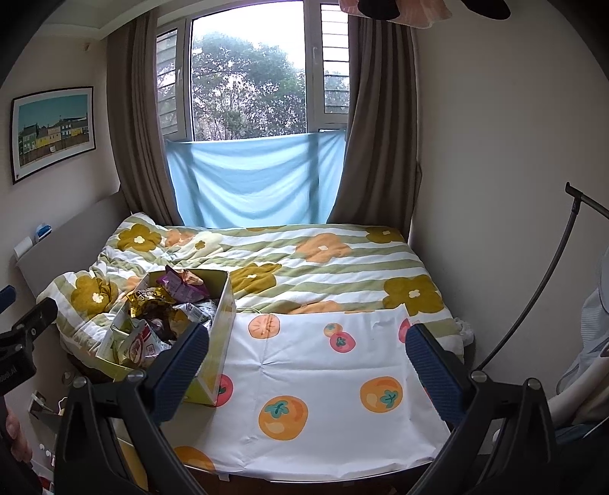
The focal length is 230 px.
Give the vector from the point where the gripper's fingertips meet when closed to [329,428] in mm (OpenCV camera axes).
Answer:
(43, 259, 200)

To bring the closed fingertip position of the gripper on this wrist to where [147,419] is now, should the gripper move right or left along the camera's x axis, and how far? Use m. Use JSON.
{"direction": "left", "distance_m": 0.049}

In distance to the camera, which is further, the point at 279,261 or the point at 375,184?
the point at 375,184

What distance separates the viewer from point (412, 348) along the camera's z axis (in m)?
0.106

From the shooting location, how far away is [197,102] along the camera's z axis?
126.0 cm

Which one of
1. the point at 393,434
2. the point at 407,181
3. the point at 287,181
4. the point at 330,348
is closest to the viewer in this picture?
the point at 393,434

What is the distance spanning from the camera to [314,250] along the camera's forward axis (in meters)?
1.197

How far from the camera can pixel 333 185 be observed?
157.6 cm

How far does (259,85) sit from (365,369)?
5.523 feet

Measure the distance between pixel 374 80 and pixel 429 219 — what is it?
2.894ft

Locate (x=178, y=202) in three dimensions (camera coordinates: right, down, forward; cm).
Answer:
(-97.4, -44.1, 159.2)

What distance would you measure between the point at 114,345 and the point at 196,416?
0.232 metres

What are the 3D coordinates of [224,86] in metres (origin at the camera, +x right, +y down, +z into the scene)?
(-0.550, -1.200, 1.223)

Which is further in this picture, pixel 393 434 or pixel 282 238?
pixel 282 238

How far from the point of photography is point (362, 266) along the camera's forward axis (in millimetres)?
1060

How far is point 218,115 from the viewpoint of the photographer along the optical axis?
133.3 centimetres

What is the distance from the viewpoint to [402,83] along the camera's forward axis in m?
1.005

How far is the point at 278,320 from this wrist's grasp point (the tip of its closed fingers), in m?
0.458

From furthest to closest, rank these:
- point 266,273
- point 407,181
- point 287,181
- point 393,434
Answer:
1. point 287,181
2. point 407,181
3. point 266,273
4. point 393,434

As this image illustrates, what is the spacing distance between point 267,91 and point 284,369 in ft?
5.291

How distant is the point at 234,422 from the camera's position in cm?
33.4

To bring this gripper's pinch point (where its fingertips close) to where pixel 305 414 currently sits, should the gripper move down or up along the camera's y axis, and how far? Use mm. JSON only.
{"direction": "down", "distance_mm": 245}

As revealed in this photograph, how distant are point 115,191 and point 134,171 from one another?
0.237 meters

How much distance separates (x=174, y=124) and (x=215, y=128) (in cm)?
34.3

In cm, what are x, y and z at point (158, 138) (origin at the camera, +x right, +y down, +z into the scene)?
(-100.4, -83.3, 121.5)

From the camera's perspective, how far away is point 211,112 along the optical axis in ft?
4.305

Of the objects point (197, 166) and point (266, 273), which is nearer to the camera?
point (266, 273)
